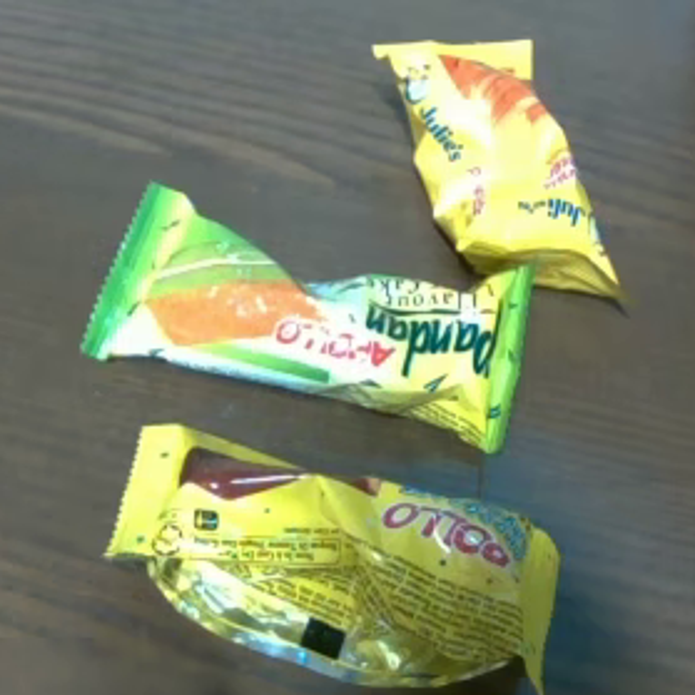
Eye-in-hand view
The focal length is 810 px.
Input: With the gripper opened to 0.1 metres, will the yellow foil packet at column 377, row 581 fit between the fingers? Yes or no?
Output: yes
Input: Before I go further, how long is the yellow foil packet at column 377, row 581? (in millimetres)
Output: 103 millimetres
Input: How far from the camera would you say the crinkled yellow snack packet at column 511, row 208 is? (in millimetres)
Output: 255 millimetres
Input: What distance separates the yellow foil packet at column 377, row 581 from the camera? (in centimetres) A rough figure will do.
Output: 18 centimetres
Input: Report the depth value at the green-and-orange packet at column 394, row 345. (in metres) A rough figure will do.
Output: 0.22 metres
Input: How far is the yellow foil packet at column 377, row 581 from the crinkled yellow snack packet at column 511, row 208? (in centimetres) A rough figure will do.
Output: 14 centimetres
